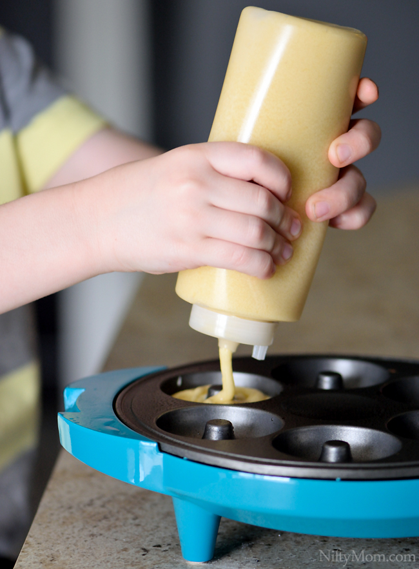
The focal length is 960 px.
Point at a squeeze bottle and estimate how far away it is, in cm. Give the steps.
Position in the image: (294, 127)
Opposite edges: (233, 349), (305, 19)
Size in the image = √((305 - 233)² + (349 - 19)²) = 338 px
Physical size ≈ 17.5 cm
Distance = focal length · physical size / size in the image = 960 · 17.5 / 338 = 49.7 cm
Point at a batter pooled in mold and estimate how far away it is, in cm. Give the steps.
Position in the image: (227, 387)
Opposite edges: (174, 394), (267, 395)
Size in the image = √((267 - 174)² + (395 - 394)²) = 93 px
Physical size ≈ 5.4 cm
Distance = focal length · physical size / size in the image = 960 · 5.4 / 93 = 55.7 cm
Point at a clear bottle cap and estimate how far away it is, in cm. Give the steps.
Position in the image: (232, 327)
Opposite edges: (190, 317), (272, 337)
Size in the image = √((272 - 190)² + (337 - 317)²) = 84 px
Physical size ≈ 4.5 cm
Distance = focal length · physical size / size in the image = 960 · 4.5 / 84 = 51.4 cm
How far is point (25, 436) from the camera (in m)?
0.80
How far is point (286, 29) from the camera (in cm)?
48.3
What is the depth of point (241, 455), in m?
0.45
